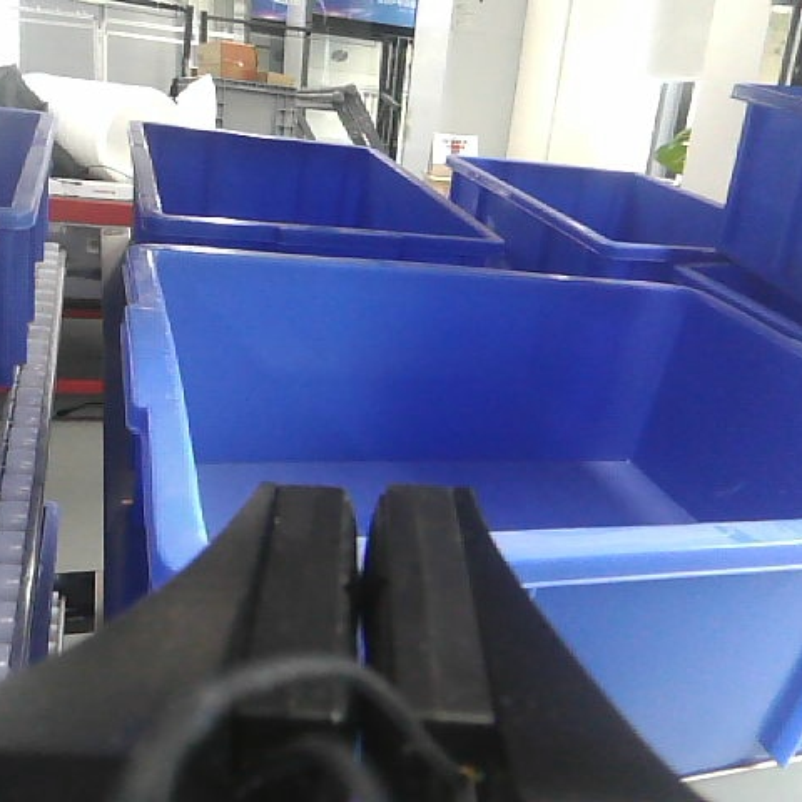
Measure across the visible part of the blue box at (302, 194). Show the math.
Physical size: about 33.9 cm
Edge pixels: (136, 182), (453, 206)
Apparent size = sqrt((453 - 136)^2 + (206 - 182)^2) = 318 px
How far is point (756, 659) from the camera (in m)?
0.407
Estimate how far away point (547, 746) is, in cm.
6.7
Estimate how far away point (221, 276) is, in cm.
58.5
